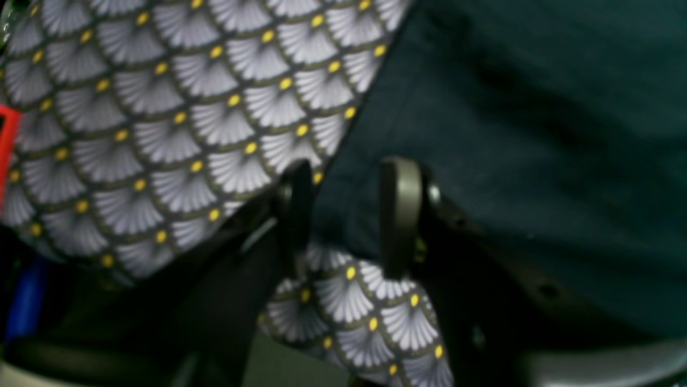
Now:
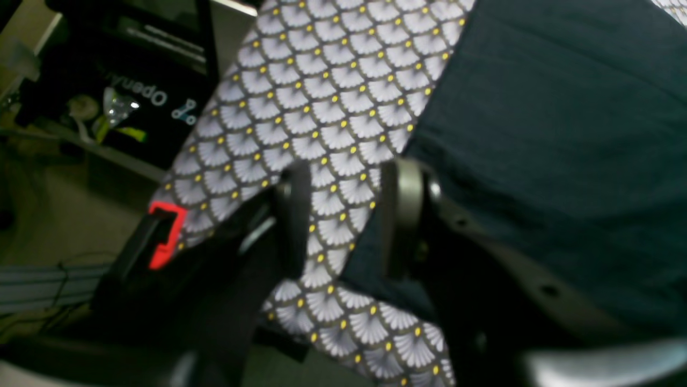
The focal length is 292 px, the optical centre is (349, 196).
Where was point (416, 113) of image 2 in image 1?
out of view
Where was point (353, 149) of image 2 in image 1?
[321, 21]
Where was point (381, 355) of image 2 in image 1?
[363, 336]
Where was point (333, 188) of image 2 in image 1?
[287, 84]
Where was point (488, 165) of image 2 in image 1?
[521, 62]
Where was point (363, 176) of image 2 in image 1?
[336, 67]
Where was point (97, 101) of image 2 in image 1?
out of view
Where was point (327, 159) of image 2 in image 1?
[277, 35]
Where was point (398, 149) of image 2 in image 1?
[393, 26]
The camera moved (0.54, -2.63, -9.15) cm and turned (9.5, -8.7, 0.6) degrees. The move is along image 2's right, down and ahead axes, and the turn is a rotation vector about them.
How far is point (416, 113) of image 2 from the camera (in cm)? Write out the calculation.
Match in image 1: out of view, so can't triangulate
Depth ≈ 27.0 cm
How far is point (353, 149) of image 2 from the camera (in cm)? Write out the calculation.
Match in image 1: (321, 21)
Lens distortion: small
Corrected for the turn = (321, 21) rotated by (-9.5, 8.7, -0.6) degrees = (365, 82)
Parallax in y = 82 − 149 = -67 px
Pixels from centre = 82 − 196 = -114 px
Depth = (focal length × move down − pixels from centre × move ahead) ÷ parallax = (292 × (-2.63) − (-114) × (-9.15)) ÷ (-67) = (-767.96 − 1043.1) ÷ (-67) = -1811.06 ÷ (-67) = 27.0 cm
